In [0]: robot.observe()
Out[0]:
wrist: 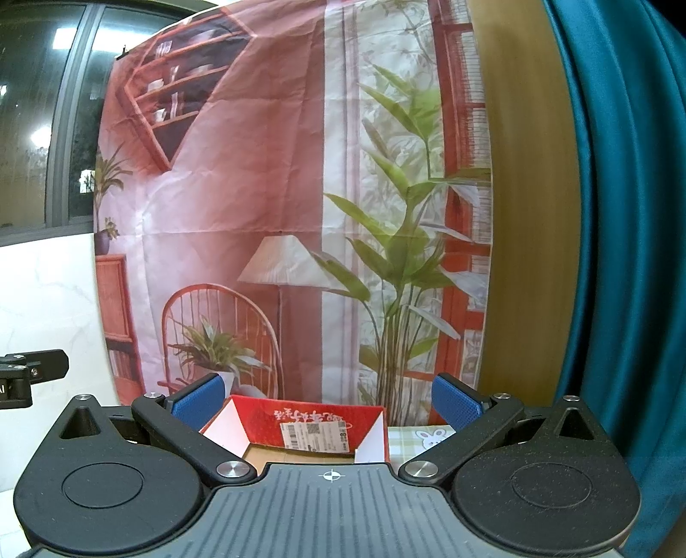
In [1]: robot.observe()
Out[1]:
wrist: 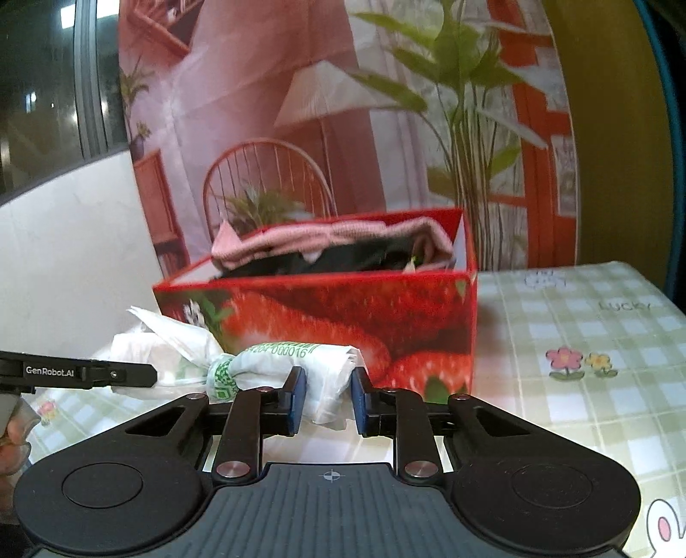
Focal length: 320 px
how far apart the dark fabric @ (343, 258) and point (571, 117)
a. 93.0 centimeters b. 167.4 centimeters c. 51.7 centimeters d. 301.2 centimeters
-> c
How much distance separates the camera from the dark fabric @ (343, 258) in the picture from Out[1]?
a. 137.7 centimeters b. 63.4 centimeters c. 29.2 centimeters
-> c
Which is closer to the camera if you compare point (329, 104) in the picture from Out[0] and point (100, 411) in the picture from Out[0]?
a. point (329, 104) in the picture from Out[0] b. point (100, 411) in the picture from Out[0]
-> b
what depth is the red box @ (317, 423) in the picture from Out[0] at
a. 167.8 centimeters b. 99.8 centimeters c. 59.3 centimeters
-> c
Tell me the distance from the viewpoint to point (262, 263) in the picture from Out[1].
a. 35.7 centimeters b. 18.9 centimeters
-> a
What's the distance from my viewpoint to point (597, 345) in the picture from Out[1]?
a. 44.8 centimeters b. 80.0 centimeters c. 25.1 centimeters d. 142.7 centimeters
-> c
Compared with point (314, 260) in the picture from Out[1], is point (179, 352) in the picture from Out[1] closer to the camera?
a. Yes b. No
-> a
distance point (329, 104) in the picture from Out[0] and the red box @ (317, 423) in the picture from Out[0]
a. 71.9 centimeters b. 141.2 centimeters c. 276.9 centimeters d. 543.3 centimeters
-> a
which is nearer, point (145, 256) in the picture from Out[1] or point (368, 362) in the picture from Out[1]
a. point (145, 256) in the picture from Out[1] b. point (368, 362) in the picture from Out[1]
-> b
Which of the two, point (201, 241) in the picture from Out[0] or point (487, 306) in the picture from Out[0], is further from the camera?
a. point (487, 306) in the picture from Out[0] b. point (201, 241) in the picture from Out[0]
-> b
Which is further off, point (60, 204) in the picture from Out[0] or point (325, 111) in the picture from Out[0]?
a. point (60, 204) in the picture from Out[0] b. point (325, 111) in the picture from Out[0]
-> a
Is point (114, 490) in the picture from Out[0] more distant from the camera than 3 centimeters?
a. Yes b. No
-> a
